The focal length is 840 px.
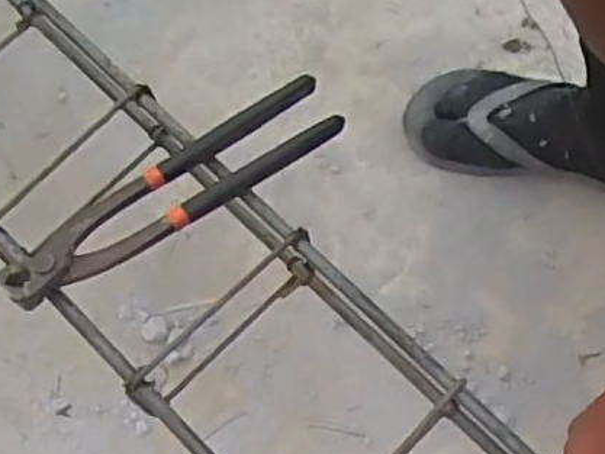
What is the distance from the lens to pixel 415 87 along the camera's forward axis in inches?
32.65

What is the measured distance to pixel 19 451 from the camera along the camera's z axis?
0.695 m

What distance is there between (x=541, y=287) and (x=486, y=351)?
0.262ft

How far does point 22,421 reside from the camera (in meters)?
0.704

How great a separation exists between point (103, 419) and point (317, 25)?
0.423 m

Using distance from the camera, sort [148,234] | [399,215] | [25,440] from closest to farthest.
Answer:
[148,234]
[25,440]
[399,215]

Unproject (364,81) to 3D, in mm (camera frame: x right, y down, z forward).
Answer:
(61, -139, 819)

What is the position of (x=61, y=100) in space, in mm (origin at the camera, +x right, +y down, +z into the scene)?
(-229, -119, 830)

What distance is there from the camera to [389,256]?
2.452 ft

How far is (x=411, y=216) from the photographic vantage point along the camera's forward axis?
0.771 m

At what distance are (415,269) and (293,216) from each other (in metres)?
0.119

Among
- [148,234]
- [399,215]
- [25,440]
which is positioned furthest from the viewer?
[399,215]

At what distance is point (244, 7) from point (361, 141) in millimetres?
174

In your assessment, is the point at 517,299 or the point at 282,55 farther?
the point at 282,55

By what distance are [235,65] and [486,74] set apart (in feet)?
0.786

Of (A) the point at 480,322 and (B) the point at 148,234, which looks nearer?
(B) the point at 148,234

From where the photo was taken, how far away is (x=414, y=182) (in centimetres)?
78.4

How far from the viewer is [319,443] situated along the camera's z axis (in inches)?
26.91

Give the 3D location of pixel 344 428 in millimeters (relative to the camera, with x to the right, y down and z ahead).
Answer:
(35, 169, 687)

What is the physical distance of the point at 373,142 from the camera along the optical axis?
797mm

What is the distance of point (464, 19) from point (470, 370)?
359mm

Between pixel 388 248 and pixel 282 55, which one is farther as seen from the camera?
pixel 282 55

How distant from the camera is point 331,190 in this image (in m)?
0.772
